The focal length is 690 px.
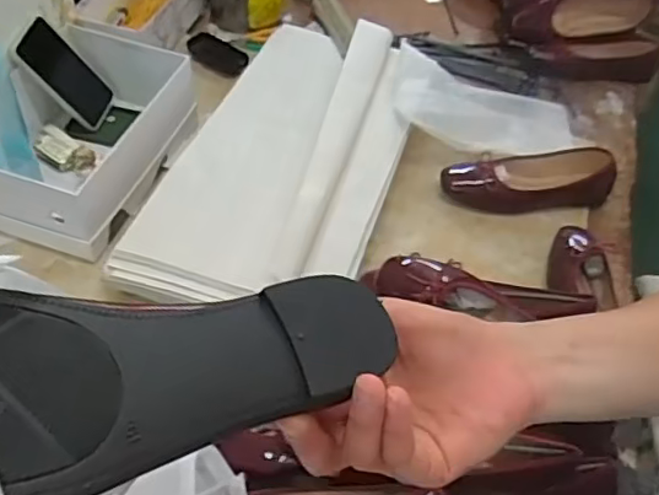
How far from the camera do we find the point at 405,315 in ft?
1.13

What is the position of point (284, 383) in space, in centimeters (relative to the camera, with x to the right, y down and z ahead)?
(-1.8, 5.5, 27.6)

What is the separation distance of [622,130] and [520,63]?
0.22m

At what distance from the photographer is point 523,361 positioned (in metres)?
0.34

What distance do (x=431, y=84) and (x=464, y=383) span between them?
2.665 feet

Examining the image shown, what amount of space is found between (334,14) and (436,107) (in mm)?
316

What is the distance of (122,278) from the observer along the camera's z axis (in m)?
0.80

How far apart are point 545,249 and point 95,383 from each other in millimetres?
811

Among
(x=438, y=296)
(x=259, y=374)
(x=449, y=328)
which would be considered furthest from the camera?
(x=438, y=296)

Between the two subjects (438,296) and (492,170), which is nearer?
(438,296)

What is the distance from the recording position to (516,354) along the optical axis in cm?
34.6

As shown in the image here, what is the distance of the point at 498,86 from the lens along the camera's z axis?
119.3 centimetres

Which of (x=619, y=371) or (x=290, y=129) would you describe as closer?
(x=619, y=371)

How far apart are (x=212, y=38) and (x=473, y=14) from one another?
53.4 cm

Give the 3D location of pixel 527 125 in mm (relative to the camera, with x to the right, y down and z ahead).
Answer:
(319, -196, 1105)

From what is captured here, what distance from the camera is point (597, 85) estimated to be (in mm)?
1231

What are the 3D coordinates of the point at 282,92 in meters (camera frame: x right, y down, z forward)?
(-0.069, -0.230, 1.020)

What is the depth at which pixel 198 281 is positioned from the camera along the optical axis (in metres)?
0.79

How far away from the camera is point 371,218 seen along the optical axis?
3.036 ft

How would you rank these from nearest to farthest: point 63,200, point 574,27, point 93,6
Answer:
point 63,200 → point 93,6 → point 574,27

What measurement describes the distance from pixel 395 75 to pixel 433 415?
80.0 centimetres

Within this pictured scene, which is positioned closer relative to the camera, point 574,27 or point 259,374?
point 259,374

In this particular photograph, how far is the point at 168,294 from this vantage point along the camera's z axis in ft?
2.59
